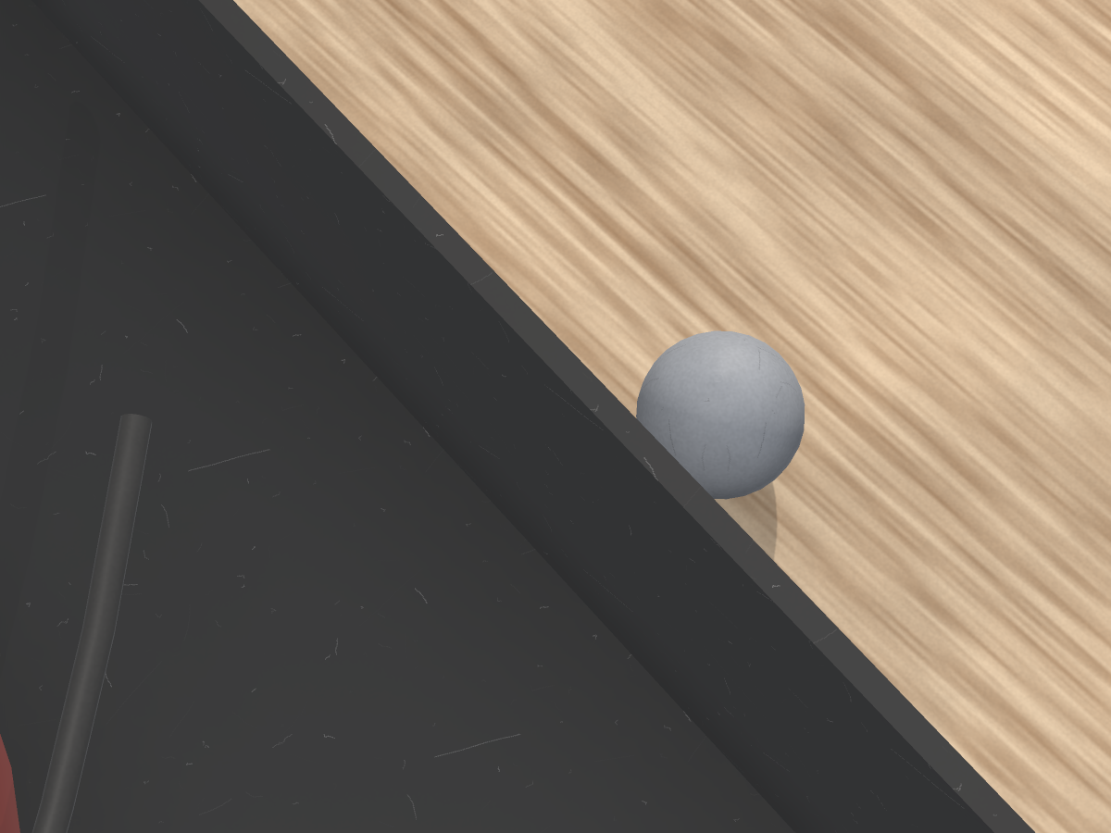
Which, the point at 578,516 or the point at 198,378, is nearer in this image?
the point at 578,516

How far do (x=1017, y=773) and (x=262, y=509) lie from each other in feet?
0.535

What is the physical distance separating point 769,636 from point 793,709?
2.5cm

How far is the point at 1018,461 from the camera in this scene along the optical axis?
534 millimetres

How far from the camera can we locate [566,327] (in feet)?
1.823

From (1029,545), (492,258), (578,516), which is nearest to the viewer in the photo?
(578,516)

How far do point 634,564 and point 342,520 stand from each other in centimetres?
9.5

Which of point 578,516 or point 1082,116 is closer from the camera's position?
point 578,516

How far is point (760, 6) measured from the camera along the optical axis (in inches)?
23.05

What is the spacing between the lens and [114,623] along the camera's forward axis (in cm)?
49.5

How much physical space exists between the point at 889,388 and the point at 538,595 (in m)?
0.086

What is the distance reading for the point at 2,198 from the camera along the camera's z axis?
1.894ft

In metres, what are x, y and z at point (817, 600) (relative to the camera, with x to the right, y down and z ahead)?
(0.053, 0.037, 0.525)

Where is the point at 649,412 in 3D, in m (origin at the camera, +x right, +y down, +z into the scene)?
(0.019, -0.001, 0.517)

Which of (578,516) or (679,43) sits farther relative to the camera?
(679,43)

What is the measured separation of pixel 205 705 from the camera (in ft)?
1.717

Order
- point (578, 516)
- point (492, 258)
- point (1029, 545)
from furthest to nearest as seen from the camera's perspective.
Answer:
point (492, 258) → point (1029, 545) → point (578, 516)

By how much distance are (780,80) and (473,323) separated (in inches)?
6.30

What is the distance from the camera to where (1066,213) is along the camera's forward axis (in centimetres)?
55.7

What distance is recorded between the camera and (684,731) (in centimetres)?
51.3

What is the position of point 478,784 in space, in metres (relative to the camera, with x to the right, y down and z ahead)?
(-0.015, 0.073, 0.512)

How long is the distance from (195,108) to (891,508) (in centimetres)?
16.3

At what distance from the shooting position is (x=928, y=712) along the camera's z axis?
0.513 metres
